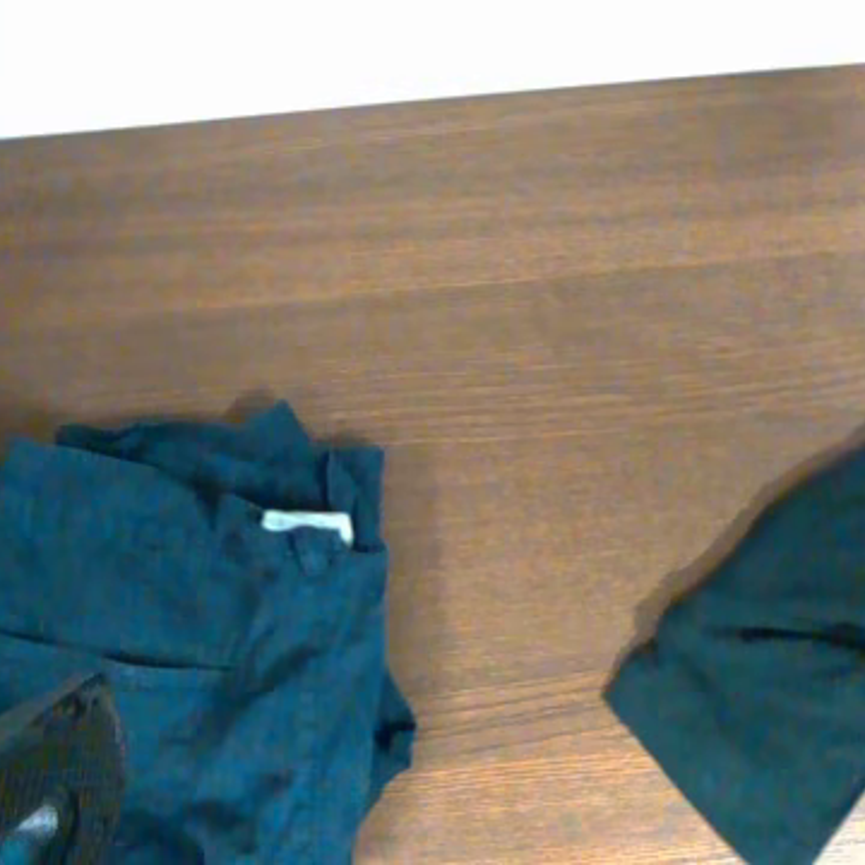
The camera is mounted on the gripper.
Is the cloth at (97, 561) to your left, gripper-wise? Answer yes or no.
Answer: Yes
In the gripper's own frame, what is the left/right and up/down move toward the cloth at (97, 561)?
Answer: 20.9 centimetres left, 16.1 centimetres down
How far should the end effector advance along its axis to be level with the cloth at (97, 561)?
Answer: 25.7 centimetres
